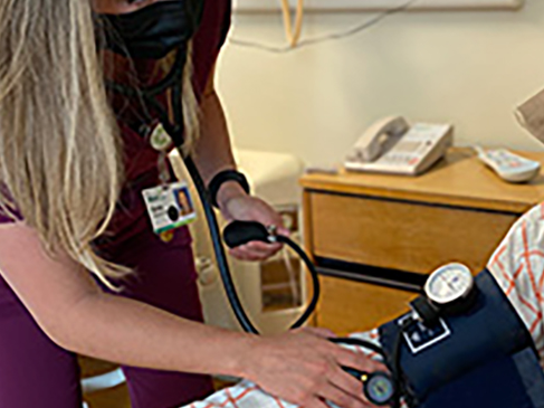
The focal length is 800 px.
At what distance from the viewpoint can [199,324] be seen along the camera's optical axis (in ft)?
3.12

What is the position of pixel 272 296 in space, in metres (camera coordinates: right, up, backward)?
(0.00, -0.29, -2.54)

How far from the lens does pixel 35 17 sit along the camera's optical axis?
819 millimetres

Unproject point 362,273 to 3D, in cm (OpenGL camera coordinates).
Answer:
(22, -17, -196)

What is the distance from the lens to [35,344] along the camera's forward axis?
44.0 inches

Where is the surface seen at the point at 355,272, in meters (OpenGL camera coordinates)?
(0.21, -0.17, -1.97)

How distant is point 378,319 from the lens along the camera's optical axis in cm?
195

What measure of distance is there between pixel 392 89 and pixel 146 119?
136 centimetres

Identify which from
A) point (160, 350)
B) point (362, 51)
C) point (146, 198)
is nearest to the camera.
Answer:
point (160, 350)

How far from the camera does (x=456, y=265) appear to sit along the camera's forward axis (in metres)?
0.98

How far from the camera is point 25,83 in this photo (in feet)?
2.75

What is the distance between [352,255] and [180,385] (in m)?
0.79

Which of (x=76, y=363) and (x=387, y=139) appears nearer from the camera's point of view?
(x=76, y=363)

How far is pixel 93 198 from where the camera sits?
2.96 feet

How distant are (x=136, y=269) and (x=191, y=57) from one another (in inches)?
12.6

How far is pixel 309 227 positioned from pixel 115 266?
3.17 ft

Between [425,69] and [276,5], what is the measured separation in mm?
498

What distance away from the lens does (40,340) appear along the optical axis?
1.12m

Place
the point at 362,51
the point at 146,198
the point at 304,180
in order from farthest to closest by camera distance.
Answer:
the point at 362,51, the point at 304,180, the point at 146,198

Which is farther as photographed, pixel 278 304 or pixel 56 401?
pixel 278 304

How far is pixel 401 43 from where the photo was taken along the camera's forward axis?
7.37 ft

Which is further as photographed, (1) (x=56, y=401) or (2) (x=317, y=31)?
(2) (x=317, y=31)

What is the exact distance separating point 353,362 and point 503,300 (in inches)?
7.8
